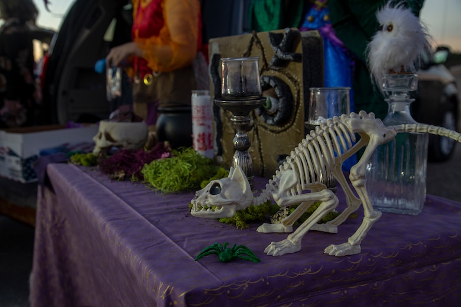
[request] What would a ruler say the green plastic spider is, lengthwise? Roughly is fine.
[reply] Roughly 89 mm.
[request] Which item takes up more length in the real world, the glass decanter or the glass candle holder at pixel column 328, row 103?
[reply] It'd be the glass decanter.
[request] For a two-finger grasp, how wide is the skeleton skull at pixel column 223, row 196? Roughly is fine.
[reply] Approximately 63 mm.
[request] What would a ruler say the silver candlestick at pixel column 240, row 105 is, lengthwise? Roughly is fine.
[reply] Estimated 233 mm.
